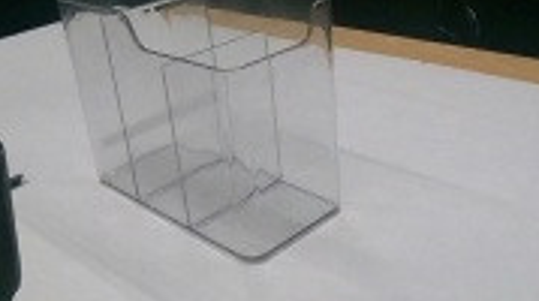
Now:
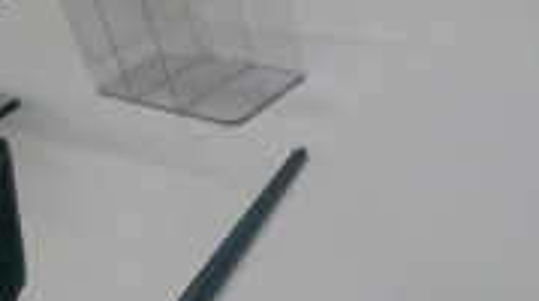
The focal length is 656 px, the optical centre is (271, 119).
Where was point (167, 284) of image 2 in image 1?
out of view
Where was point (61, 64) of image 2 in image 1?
[64, 132]
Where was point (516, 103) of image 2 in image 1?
out of view
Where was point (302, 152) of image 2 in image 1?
out of view
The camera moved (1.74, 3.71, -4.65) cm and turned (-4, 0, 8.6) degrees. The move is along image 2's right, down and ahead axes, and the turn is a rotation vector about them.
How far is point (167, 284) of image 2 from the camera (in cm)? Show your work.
Same point in image 1: out of view, so can't triangulate
Depth ~ 22.9 cm
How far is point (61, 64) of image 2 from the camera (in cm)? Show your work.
Same point in image 1: (64, 132)
Lens distortion: small
With the camera's turn undone = (64, 132) rotated by (4, 0, -8.6) degrees = (65, 117)
Parallax in y = 117 - 64 = 53 px
Pixels from centre = 117 - 119 = -2 px
Depth = (focal length * move down - pixels from centre * move ahead) / parallax = (656 * 3.71 - (-2) * (-4.65)) / 53 = (2433.76 - 9.3) / 53 = 2424.46 / 53 = 45.7 cm
